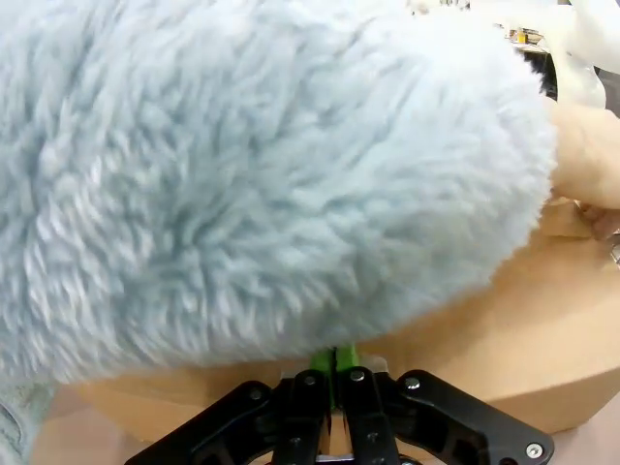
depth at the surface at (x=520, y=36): 1623 millimetres
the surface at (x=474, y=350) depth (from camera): 153 millimetres
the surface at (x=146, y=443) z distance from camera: 222 millimetres
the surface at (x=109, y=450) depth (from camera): 217 millimetres
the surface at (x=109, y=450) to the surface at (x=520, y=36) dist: 2469 millimetres
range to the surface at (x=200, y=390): 156 millimetres
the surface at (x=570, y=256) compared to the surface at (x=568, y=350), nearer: the surface at (x=568, y=350)
